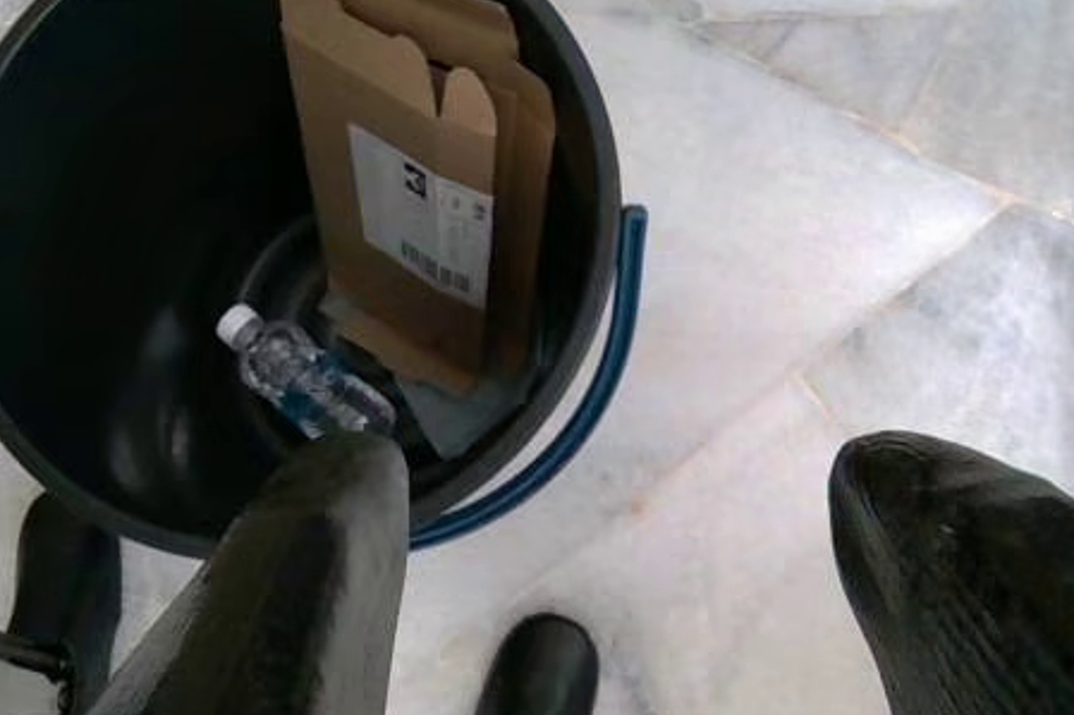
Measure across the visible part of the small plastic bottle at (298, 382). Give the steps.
Actual size: about 5.0 cm
Edge pixels: (278, 408), (325, 351)
Apparent size = sqrt((325 - 278)^2 + (408 - 351)^2) = 74 px
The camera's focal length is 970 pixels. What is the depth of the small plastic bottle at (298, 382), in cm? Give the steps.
Depth = focal length * actual size / apparent size = 970 * 5.0 / 74 = 65.5 cm
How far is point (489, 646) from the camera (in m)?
0.66
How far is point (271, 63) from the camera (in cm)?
50.5
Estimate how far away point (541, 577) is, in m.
0.66
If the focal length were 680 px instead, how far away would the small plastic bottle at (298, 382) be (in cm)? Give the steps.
Depth = focal length * actual size / apparent size = 680 * 5.0 / 74 = 45.9 cm
